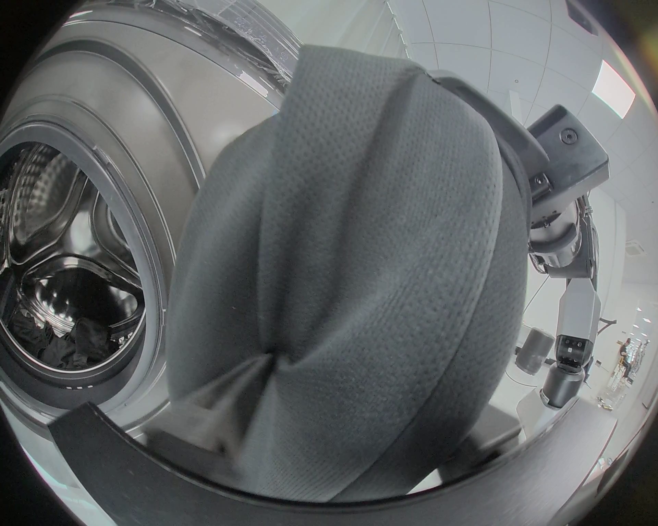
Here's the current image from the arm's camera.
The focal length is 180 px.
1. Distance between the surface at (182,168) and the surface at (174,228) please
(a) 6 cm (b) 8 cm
(a) 6 cm
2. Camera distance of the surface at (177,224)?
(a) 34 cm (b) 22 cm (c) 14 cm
(c) 14 cm
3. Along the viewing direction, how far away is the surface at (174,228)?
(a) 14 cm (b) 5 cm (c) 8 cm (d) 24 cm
(a) 14 cm
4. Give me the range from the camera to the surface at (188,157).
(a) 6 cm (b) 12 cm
(b) 12 cm
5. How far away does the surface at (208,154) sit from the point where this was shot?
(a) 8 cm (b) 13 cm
(b) 13 cm
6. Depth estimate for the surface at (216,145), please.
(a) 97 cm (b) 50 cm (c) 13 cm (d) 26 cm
(c) 13 cm
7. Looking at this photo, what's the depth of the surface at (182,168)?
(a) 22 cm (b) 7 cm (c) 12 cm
(c) 12 cm
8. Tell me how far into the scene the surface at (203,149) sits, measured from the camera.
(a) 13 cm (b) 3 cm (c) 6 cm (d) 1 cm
(a) 13 cm
